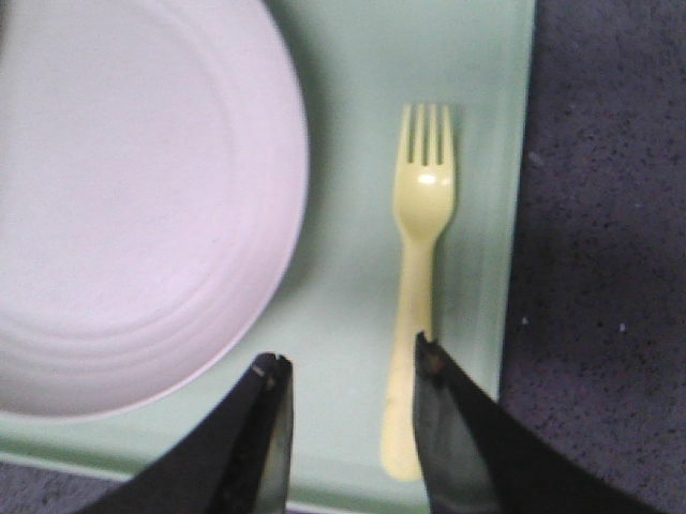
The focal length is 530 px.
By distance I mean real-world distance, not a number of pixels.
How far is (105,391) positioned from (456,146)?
182mm

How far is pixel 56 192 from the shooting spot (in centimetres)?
24.4

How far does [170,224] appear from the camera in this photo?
23.9cm

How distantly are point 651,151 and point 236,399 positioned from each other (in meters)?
0.207

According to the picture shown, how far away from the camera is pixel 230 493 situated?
2.62 inches

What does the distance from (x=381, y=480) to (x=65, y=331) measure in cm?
15.8

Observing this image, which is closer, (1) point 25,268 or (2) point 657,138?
(2) point 657,138

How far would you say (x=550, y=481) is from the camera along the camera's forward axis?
66 millimetres

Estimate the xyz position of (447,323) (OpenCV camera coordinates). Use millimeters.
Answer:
(47, 34, 229)

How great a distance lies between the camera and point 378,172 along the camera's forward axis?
23.1cm

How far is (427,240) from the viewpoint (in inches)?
8.88

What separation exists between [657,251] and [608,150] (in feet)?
0.153

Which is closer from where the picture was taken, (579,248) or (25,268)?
(579,248)

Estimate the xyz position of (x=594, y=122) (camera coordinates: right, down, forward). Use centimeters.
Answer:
(10.7, -5.1, 22.3)

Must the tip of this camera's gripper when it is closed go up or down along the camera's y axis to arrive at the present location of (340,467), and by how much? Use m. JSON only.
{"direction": "down", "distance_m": 0.066}

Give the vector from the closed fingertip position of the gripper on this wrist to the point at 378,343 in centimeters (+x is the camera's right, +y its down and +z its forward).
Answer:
(1.4, 1.2, 11.6)

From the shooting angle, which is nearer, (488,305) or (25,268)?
(488,305)

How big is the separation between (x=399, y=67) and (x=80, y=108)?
0.475ft

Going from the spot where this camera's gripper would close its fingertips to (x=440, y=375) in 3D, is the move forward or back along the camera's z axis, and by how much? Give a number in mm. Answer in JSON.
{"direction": "back", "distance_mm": 19}

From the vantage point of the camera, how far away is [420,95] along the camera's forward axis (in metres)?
0.228

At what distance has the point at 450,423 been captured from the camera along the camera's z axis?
0.084 metres

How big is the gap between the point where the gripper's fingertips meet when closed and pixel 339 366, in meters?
0.120

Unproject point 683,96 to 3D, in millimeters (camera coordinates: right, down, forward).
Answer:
(142, -61, 219)

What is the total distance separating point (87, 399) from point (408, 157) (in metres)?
0.170

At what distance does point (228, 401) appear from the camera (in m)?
0.090
